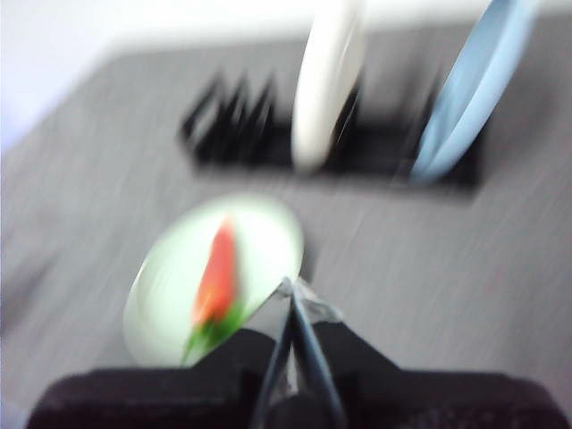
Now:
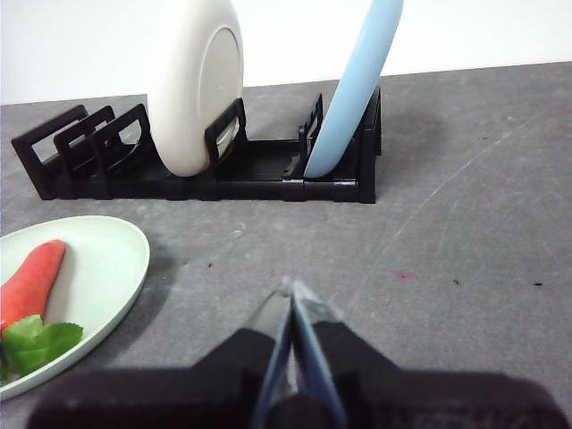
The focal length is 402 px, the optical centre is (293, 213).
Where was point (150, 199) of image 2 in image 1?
[283, 178]
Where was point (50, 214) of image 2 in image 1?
[208, 189]
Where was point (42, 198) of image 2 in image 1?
[195, 174]
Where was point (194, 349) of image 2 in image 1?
hidden
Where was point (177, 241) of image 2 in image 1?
[311, 227]
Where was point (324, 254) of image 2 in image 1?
[431, 251]
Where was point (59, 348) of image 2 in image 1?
hidden
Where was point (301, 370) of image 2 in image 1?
on the gripper
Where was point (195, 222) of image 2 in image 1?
[322, 209]
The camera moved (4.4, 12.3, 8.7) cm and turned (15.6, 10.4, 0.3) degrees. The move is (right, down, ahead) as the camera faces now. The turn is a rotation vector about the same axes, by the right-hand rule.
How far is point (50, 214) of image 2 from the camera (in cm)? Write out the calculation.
Match in image 1: (208, 189)
Lens distortion: small
Corrected for the turn = (208, 189) rotated by (-15.6, -10.4, -0.3) degrees = (125, 303)
Parallax in y = 303 − 214 = 89 px
Pixels from centre = 303 − 213 = 90 px
Depth = (focal length × move down − pixels from centre × move ahead) / parallax = (402 × 12.3 − 90 × 8.7) / 89 = (4944.6 − 783) / 89 = 4161.6 / 89 = 46.8 cm
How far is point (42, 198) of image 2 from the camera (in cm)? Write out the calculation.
Match in image 1: (195, 174)
Lens distortion: small
Corrected for the turn = (195, 174) rotated by (-15.6, -10.4, -0.3) degrees = (111, 286)
Parallax in y = 286 − 198 = 88 px
Pixels from centre = 286 − 213 = 73 px
Depth = (focal length × move down − pixels from centre × move ahead) / parallax = (402 × 12.3 − 73 × 8.7) / 88 = (4944.6 − 635.1) / 88 = 4309.5 / 88 = 49.0 cm
